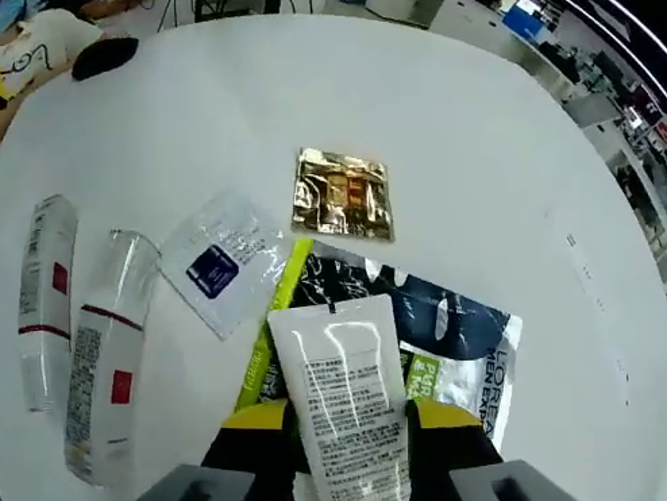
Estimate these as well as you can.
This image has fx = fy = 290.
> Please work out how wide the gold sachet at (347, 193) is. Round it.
0.06 m
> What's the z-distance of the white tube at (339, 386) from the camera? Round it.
0.12 m
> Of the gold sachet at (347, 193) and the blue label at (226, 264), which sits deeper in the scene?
The gold sachet
